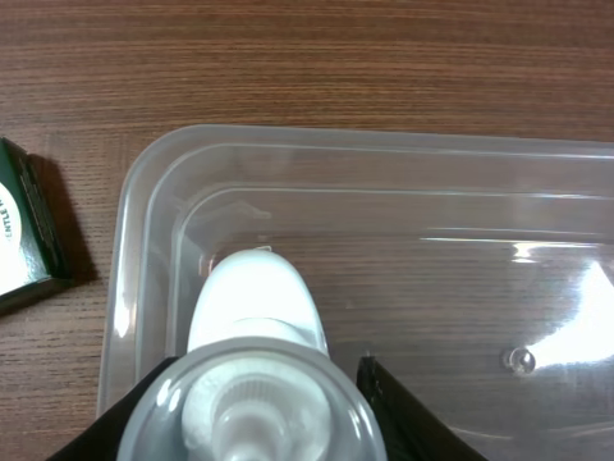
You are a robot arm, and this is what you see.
**Question:** Check whether the camera can see a white bottle. Format: JSON
**Answer:** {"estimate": true}

**Question:** Find any container. Give the pixel, then the depth in mm. Format: JSON
**Answer:** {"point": [140, 256], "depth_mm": 89}

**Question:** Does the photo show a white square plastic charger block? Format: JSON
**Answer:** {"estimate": false}

**Question:** Any idea how far pixel (504, 114) is from pixel (49, 118), in mm? Format: JSON
**Answer:** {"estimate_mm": 230}

**Question:** Based on this photo, what's the distance between pixel (165, 375) and pixel (147, 208), in mm? Format: JSON
**Answer:** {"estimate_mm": 36}

